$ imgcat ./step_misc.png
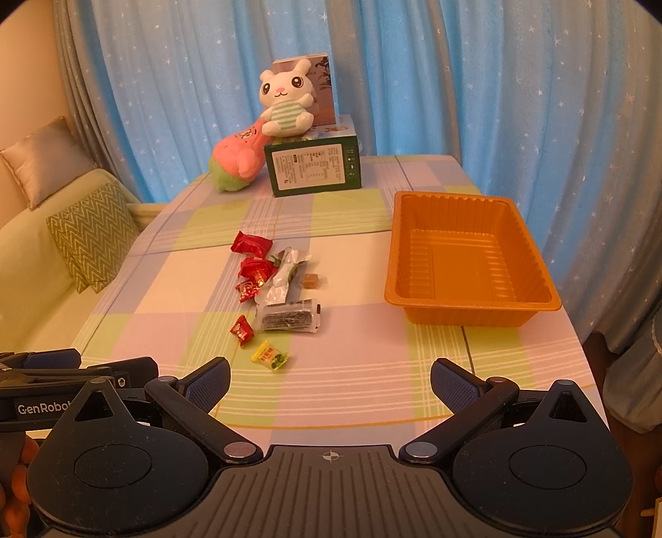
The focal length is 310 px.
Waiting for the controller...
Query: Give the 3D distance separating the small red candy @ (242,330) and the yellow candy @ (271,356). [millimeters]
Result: roughly 56 millimeters
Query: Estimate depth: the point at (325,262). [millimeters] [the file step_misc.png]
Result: roughly 494 millimeters
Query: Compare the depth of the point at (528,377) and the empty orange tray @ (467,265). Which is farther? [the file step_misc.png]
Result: the empty orange tray @ (467,265)
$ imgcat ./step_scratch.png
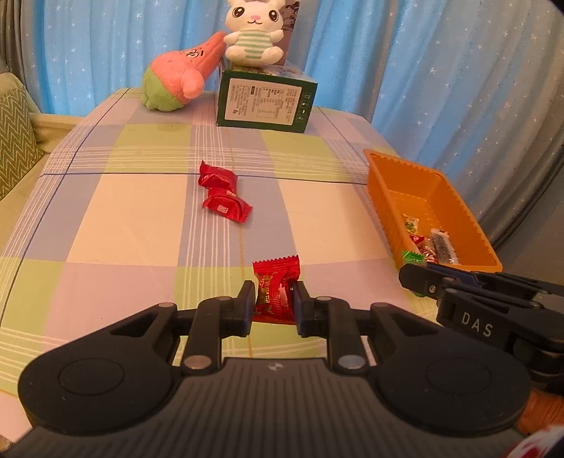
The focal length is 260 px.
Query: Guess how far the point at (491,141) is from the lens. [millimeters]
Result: roughly 792 millimeters
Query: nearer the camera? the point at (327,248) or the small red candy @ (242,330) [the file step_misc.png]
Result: the small red candy @ (242,330)
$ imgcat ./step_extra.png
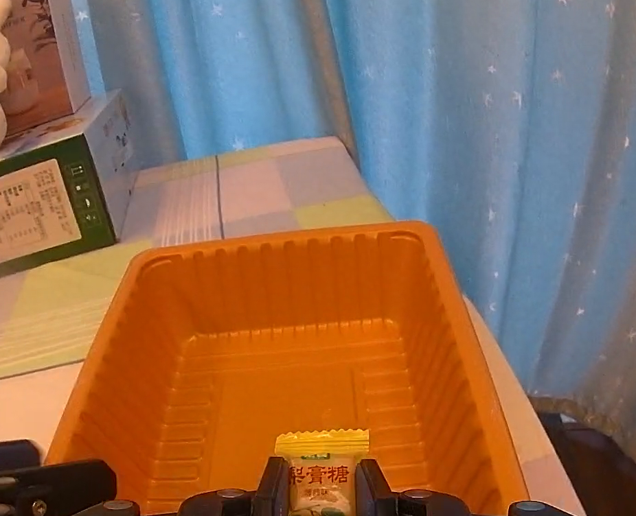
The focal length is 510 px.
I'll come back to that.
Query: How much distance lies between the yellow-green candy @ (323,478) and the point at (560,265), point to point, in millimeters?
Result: roughly 890 millimeters
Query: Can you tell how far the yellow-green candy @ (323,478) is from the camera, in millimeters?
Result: roughly 127 millimeters
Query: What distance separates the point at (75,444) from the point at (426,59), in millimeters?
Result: roughly 702 millimeters
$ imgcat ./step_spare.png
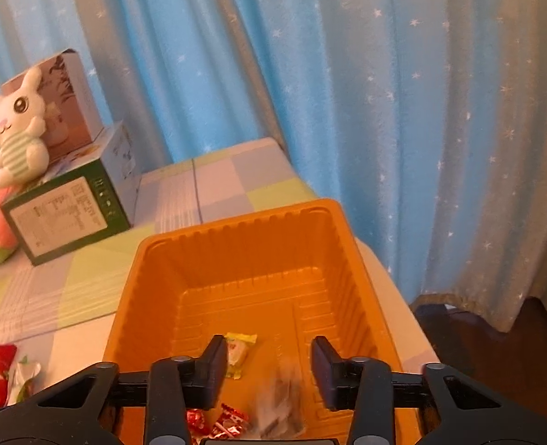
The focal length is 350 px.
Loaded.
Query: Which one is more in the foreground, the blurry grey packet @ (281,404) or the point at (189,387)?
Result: the point at (189,387)
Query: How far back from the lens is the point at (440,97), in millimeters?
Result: roughly 707 millimeters
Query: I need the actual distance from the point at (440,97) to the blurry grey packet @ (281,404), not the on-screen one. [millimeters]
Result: roughly 742 millimeters
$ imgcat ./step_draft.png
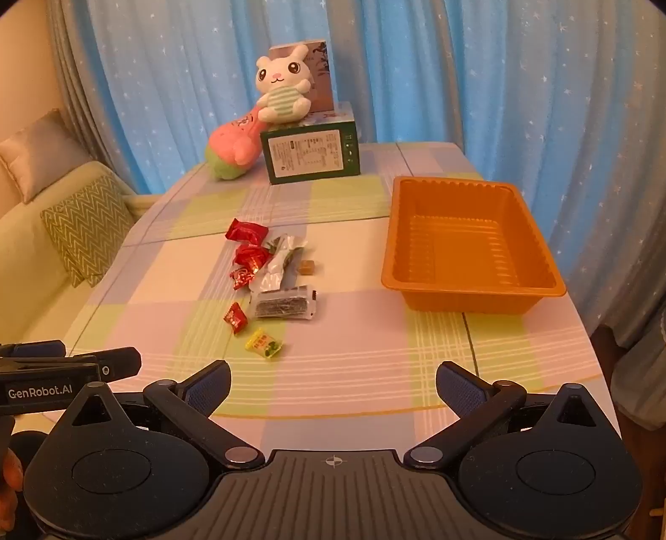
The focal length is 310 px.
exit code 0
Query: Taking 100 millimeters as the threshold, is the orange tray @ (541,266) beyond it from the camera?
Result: yes
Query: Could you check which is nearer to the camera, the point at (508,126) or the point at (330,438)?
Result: the point at (330,438)
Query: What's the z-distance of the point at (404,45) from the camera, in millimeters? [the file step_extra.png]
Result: roughly 714 millimeters
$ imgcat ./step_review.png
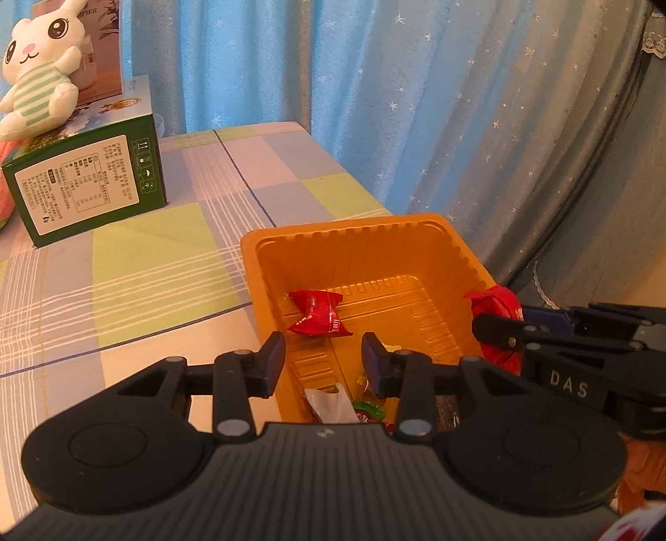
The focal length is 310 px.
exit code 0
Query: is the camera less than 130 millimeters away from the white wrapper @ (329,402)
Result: no
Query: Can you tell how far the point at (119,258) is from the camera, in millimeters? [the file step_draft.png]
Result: roughly 560 millimeters
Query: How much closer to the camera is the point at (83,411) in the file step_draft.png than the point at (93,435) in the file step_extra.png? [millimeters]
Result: 178 millimeters
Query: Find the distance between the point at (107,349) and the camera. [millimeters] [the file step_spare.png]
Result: roughly 243 millimeters
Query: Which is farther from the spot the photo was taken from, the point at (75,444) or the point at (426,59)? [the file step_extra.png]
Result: the point at (426,59)
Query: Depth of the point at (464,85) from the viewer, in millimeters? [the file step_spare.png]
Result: roughly 674 millimeters
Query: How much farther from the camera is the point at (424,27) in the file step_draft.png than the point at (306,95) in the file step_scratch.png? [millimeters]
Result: 137 millimeters
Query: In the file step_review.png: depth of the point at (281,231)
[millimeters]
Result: roughly 262 millimeters
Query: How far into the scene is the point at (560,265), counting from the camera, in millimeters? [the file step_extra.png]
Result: roughly 893 millimeters
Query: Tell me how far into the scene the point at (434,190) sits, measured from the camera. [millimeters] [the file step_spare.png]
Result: roughly 862 millimeters
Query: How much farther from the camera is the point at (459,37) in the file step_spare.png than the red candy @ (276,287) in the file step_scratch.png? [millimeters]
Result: 466 millimeters
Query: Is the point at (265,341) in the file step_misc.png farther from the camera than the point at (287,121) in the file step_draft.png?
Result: no
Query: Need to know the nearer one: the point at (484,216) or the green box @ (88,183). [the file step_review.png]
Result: the green box @ (88,183)
